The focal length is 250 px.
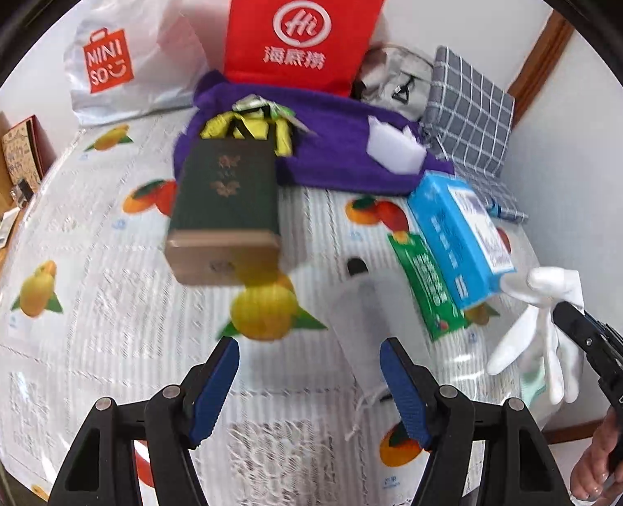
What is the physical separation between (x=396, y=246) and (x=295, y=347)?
0.15m

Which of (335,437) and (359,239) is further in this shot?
(359,239)

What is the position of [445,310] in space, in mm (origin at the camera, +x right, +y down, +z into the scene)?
(143, 58, 237)

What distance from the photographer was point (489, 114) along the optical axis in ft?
1.23

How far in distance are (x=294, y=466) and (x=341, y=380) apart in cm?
7.9

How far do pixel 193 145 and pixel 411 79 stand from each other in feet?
1.34

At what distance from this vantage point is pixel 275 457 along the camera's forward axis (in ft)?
0.45

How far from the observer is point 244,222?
6.29 inches

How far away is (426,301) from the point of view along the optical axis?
23.8 centimetres

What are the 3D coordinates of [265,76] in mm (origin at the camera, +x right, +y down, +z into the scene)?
(-76, -301, 347)

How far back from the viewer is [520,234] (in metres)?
0.40

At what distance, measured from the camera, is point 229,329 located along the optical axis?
0.591 ft

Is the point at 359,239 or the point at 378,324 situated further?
the point at 359,239

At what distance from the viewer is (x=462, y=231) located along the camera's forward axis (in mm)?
231

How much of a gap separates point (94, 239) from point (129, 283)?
0.07 metres

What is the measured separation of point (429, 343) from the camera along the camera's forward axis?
21.5 cm

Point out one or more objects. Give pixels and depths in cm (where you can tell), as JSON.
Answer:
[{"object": "red paper bag", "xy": [296, 36]}, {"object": "checked cushion", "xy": [470, 109], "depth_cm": 35.5}, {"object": "grey bag", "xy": [396, 81], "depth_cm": 37.8}, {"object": "yellow pouch", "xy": [251, 125], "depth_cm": 27.9}, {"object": "dark green box", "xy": [223, 213], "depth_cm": 16.0}, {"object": "sheet", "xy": [108, 318], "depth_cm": 15.4}]

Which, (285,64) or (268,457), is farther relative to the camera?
(285,64)
